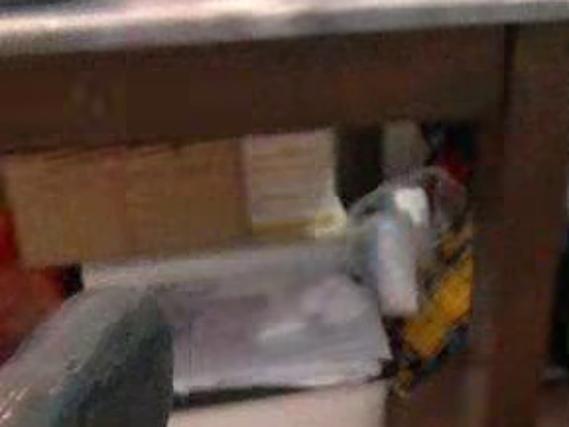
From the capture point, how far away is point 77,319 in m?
0.086

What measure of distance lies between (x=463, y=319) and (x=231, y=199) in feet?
1.185

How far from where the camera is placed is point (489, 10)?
0.574m

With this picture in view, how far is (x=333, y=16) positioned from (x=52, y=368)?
0.509m

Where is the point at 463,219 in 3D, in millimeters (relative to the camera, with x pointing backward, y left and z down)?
(-1038, -237, 8)

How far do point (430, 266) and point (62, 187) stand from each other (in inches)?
19.29

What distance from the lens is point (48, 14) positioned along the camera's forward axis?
559mm

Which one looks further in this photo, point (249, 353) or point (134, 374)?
point (249, 353)

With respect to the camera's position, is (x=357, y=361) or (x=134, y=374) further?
(x=357, y=361)

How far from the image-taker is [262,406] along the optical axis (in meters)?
0.957

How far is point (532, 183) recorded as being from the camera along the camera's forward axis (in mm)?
669

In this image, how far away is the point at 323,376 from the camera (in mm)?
945

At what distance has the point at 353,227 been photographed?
45.09 inches

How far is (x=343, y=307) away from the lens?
1011mm

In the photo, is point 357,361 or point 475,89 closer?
point 475,89

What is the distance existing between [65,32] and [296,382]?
53.6 cm

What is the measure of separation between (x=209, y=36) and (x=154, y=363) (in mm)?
480

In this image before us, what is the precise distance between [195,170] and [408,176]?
363 mm

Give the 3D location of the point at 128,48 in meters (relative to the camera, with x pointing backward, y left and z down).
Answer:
(-0.572, 0.102, -0.110)

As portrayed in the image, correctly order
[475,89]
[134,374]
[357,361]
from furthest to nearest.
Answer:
[357,361] → [475,89] → [134,374]

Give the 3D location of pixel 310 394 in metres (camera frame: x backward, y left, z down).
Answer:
(-0.956, -0.032, 0.219)

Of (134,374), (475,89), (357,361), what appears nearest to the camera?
(134,374)

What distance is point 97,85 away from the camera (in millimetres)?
582
